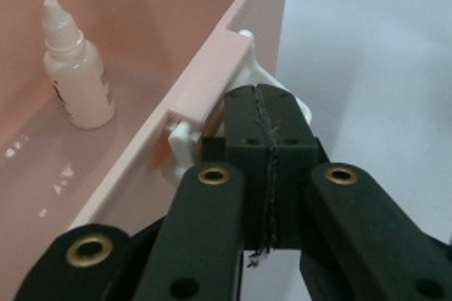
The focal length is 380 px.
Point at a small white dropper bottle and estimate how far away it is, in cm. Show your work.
Pixel: (74, 67)
Opposite edges: (44, 5), (103, 123)
Apparent size = √((103 − 44)² + (123 − 5)²) = 132 px
Real size ≈ 8.0 cm
Distance from the camera = focal length × real size / apparent size = 380 × 8.0 / 132 = 23.0 cm
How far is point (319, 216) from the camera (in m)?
0.07
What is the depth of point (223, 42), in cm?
9.7
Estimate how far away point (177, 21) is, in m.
0.23
